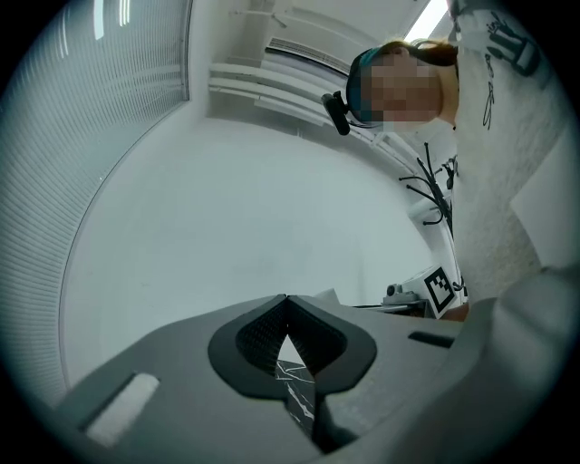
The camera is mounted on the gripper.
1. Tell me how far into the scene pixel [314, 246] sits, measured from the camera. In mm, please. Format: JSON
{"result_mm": 879}
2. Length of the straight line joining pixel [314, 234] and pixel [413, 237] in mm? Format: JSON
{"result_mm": 1393}
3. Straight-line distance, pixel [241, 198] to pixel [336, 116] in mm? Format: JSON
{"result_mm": 745}
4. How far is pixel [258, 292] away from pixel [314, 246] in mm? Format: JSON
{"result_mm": 443}
